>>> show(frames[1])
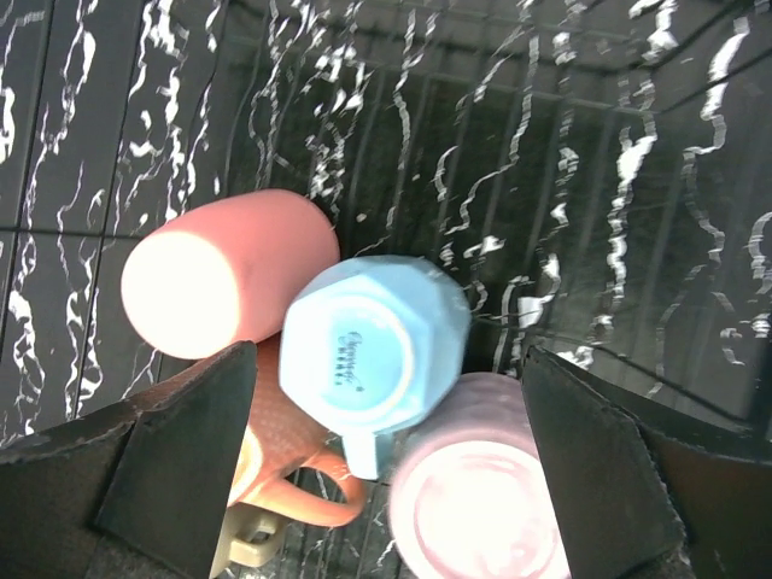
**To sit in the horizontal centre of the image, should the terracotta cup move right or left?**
right

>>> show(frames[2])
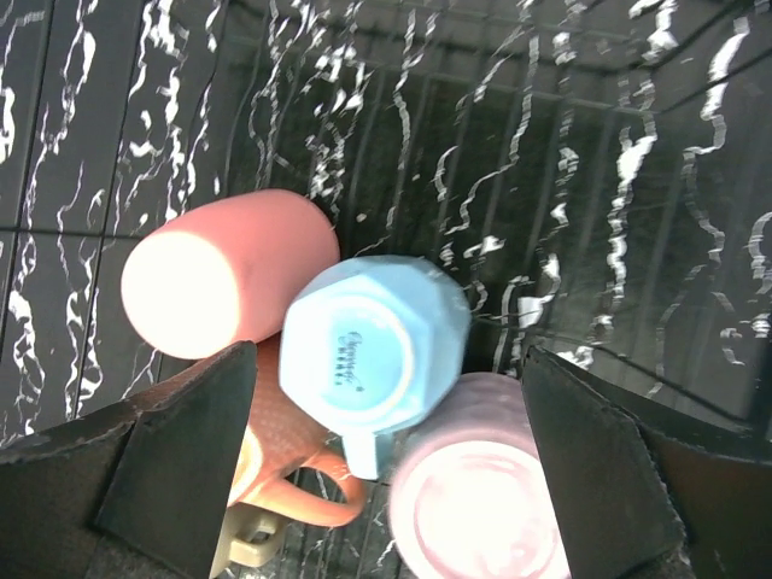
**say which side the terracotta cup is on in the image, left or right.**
left

